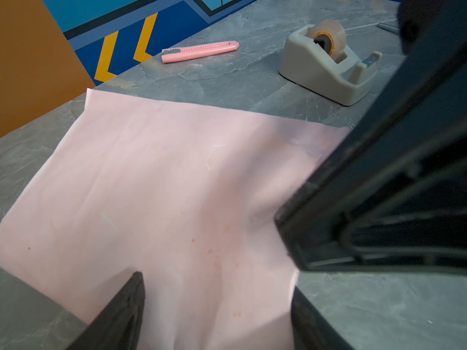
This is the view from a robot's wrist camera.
To wedge a folded napkin into the gap between the beige tape dispenser and the pink cutter, which side of the pink cutter should it go against, from the camera's view: right or left? Answer in JSON. -> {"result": "right"}
If a divider is placed between the beige tape dispenser and the pink cutter, on which side of it in the image does the pink cutter end up, left or right? Answer in JSON. -> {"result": "left"}
